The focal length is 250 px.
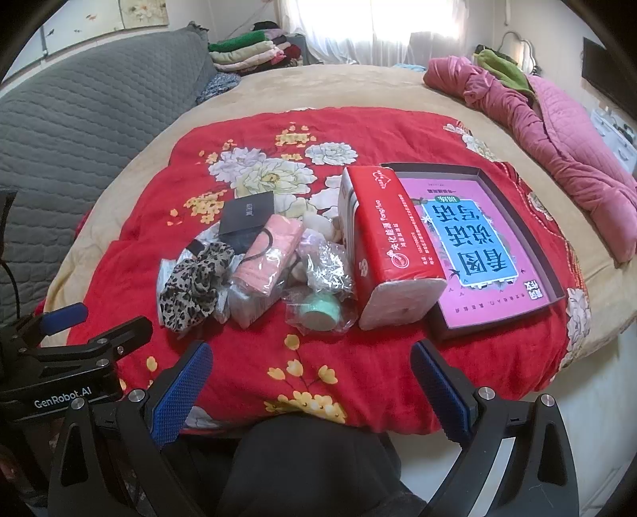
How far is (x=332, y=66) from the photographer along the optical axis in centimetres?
124.2

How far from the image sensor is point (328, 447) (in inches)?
7.59

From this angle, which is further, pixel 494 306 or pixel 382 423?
pixel 494 306

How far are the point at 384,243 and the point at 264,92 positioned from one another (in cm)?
108.0

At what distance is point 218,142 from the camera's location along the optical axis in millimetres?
556

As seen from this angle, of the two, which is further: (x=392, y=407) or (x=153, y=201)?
(x=153, y=201)

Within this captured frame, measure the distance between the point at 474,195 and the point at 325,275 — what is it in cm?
35.2

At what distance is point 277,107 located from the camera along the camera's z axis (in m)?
0.717

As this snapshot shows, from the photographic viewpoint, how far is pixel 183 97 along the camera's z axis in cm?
92.9

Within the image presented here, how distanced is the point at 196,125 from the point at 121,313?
774 mm

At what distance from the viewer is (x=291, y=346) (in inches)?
9.60

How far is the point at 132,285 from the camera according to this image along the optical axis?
0.316 meters

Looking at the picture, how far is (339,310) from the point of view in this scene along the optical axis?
0.233 metres

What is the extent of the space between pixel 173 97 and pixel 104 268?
1.061 metres

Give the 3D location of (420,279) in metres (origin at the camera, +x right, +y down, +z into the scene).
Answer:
(0.089, 0.006, 0.193)

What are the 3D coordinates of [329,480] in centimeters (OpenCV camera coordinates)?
(1.5, 18.9, 16.3)

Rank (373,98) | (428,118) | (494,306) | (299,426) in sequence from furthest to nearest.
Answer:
(373,98) → (428,118) → (494,306) → (299,426)
